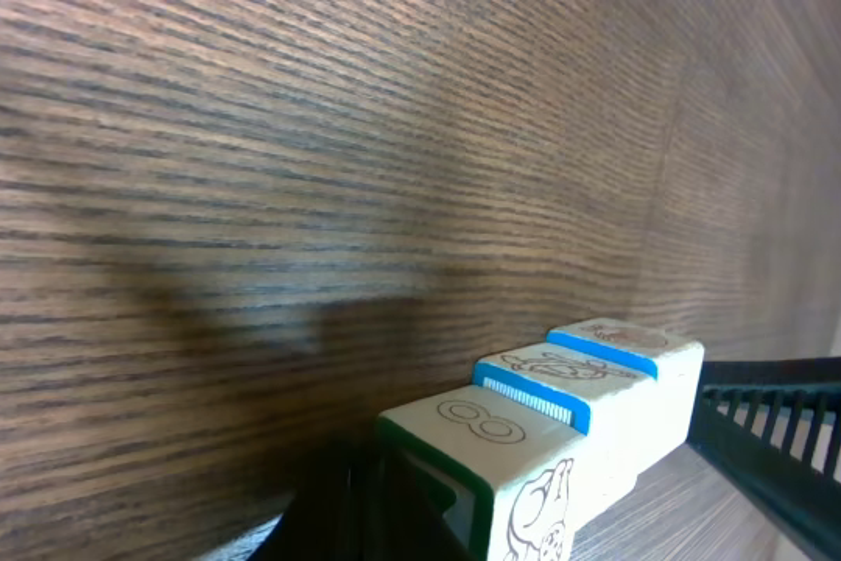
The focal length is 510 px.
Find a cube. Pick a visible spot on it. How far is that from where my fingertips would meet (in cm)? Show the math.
Where the fingertips would meet: at (363, 461), depth ≈ 9.5 cm
Cube: at (510, 466), depth ≈ 8.2 cm
Forward = object depth - fingertip depth = 8.2 - 9.5 = -1.3 cm
Right of the fingertips ≈ 2.4 cm
Down from the fingertips ≈ -0.4 cm
Distance = sqrt(forward^2 + right^2 + down^2) = sqrt((-1.3)^2 + 2.4^2 + (-0.4)^2) = 2.8 cm
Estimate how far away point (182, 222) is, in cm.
7.2
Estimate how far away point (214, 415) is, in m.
0.08
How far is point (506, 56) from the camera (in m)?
0.11
